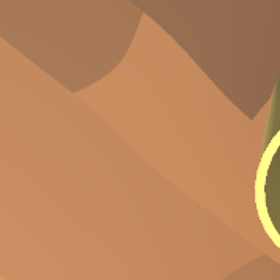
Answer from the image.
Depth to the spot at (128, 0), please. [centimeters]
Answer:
25.9
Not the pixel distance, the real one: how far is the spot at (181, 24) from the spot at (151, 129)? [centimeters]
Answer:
4.9
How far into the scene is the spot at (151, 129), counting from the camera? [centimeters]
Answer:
28.1
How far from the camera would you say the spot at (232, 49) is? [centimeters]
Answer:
26.2
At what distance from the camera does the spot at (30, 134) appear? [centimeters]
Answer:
28.9
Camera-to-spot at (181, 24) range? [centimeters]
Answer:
26.0
